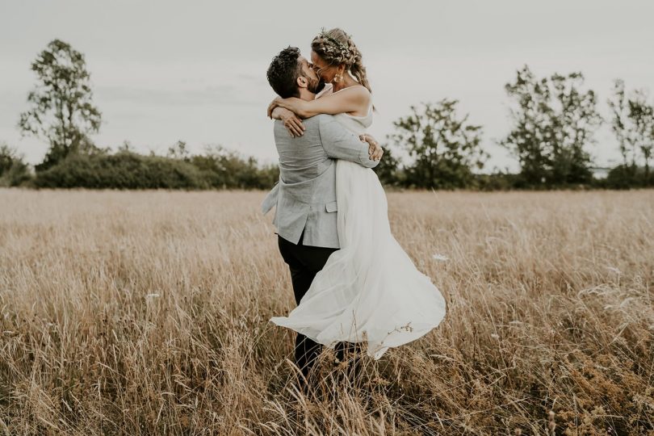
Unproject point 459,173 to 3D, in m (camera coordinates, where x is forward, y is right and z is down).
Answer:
(30.64, 8.60, -2.85)

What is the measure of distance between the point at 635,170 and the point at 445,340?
35.8m

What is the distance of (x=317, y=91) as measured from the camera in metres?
2.78

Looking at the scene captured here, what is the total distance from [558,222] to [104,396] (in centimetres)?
770

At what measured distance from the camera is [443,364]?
121 inches

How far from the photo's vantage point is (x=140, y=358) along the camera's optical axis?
3.02 metres

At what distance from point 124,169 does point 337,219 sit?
31.8 meters

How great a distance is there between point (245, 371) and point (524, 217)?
8.21 m

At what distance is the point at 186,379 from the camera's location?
2865 millimetres

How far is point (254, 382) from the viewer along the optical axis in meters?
2.90

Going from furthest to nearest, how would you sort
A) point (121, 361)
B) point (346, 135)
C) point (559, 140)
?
point (559, 140), point (121, 361), point (346, 135)

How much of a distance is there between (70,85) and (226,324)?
3793 centimetres

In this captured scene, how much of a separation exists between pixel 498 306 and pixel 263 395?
215cm

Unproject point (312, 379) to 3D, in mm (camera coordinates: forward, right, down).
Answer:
(2850, -90, 975)

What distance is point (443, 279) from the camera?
451 centimetres

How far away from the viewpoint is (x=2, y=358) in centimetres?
327

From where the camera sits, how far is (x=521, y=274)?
5070 millimetres

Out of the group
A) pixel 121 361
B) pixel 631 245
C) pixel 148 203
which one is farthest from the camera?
pixel 148 203

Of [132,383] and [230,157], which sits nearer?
[132,383]

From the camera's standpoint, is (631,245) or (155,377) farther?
(631,245)

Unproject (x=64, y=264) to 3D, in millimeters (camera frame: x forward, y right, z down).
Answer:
(5336, -2956, 524)

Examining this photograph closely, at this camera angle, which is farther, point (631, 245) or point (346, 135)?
point (631, 245)

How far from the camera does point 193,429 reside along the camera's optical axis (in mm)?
2555
